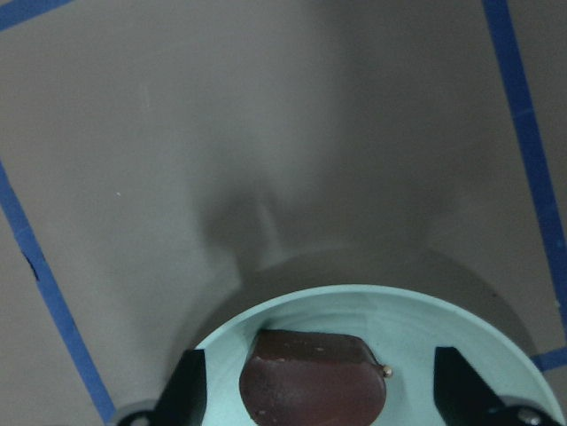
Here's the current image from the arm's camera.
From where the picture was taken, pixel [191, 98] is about 18.8cm away.
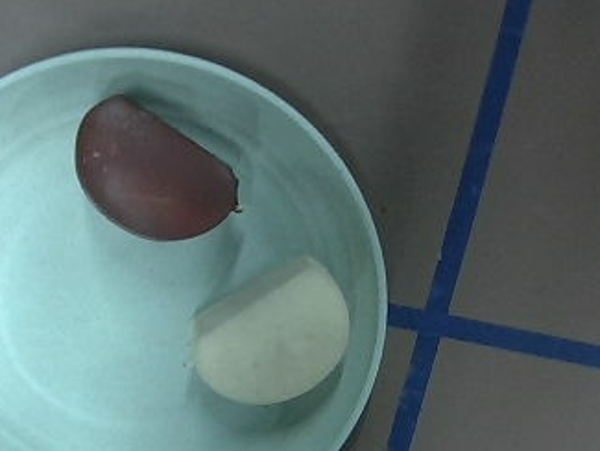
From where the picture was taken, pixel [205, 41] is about 33.8cm away.
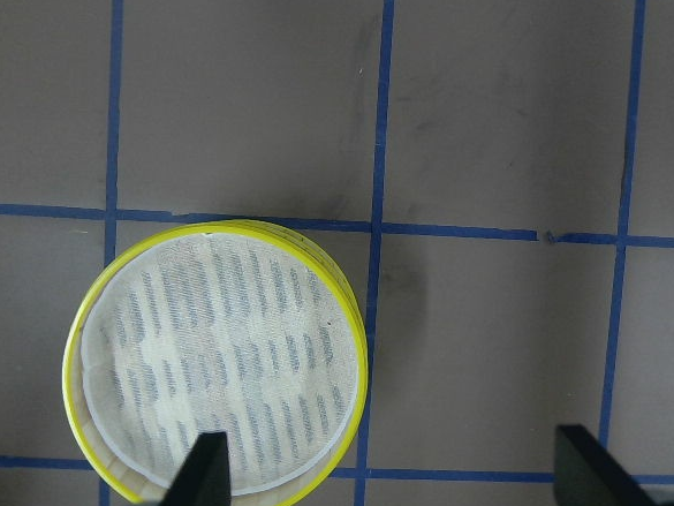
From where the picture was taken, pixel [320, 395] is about 42.5cm away.
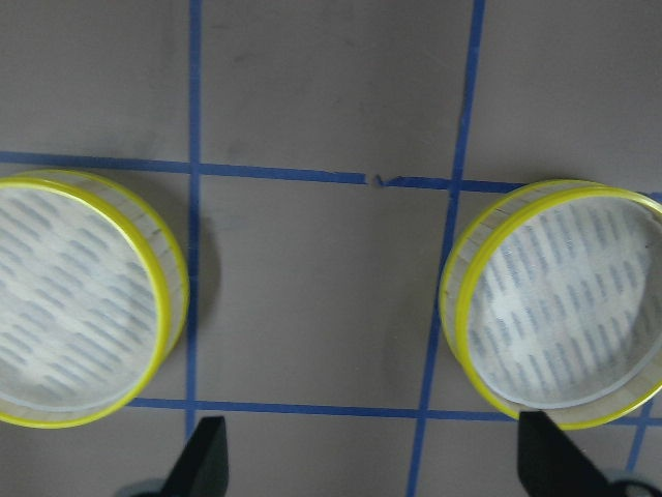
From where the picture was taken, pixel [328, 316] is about 47.0cm away.
